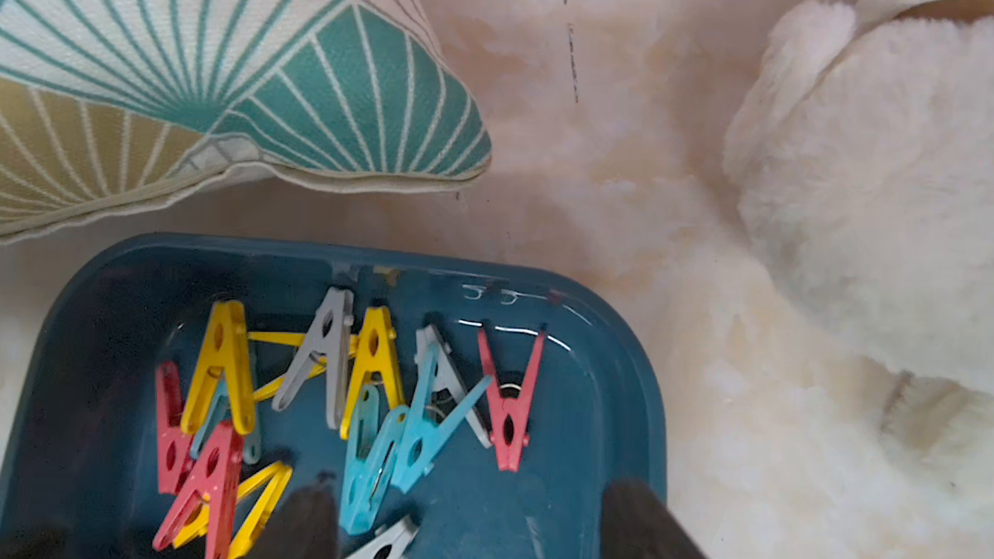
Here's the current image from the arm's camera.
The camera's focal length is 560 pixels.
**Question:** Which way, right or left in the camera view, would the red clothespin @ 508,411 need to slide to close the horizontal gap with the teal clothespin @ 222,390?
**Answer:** Left.

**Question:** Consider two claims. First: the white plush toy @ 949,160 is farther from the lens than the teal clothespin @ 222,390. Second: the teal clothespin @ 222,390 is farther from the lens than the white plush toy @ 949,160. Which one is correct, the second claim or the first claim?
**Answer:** The second claim.

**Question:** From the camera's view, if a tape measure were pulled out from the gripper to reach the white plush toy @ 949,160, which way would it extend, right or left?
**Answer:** Right.

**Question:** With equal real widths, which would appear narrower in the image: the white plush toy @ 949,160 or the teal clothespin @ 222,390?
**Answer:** The teal clothespin.

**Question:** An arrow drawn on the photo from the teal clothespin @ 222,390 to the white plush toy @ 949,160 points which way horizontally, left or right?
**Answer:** Right.

